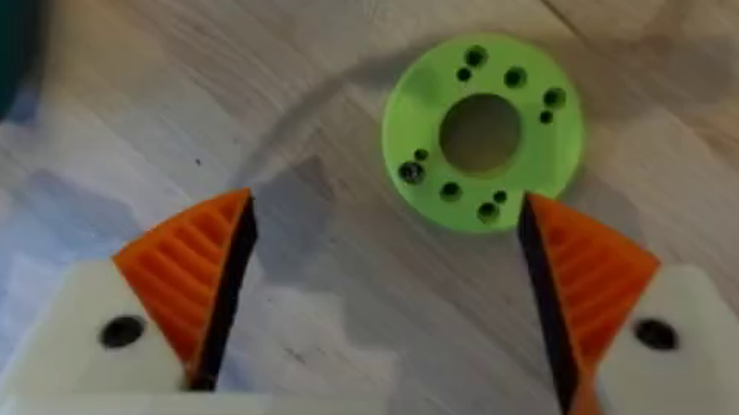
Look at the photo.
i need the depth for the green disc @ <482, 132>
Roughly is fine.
26 centimetres
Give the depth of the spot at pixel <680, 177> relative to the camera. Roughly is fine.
26 centimetres
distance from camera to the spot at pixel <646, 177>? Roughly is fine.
26 centimetres
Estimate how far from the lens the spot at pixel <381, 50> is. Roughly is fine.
26 centimetres
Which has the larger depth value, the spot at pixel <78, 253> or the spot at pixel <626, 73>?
the spot at pixel <78, 253>
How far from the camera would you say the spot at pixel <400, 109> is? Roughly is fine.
25 centimetres
